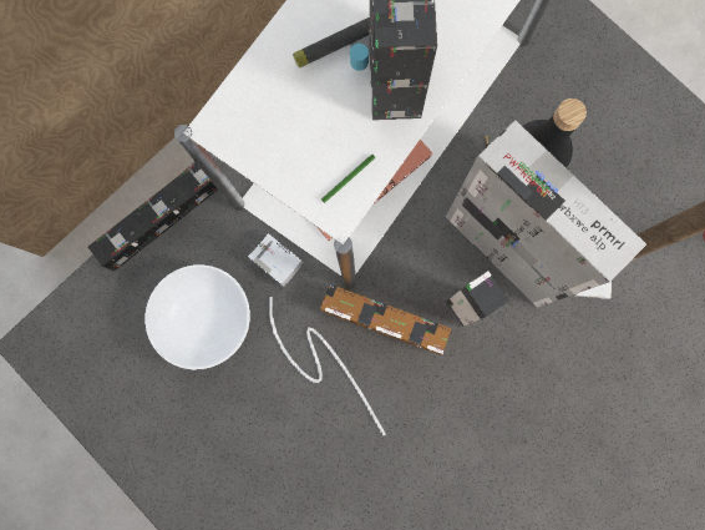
measured distance the surface at <146, 235> to the cap located at <359, 56>:
0.445 meters.
the cap located at <359, 56> depth value:
0.666 meters.
camera depth of the box located at <275, 260>:
0.930 meters.
the surface at <188, 293> distance from viewpoint:
0.945 meters.
Distance (the bowl located at <197, 317>, the box located at <275, 260>):
0.147 meters.
real distance the surface at <431, 348> to the surface at <170, 379>:
0.388 meters.
the surface at <29, 208>-the surface at <233, 379> closer to camera:
The surface at <233, 379>.
the bowl located at <197, 317> depth:
0.944 meters.
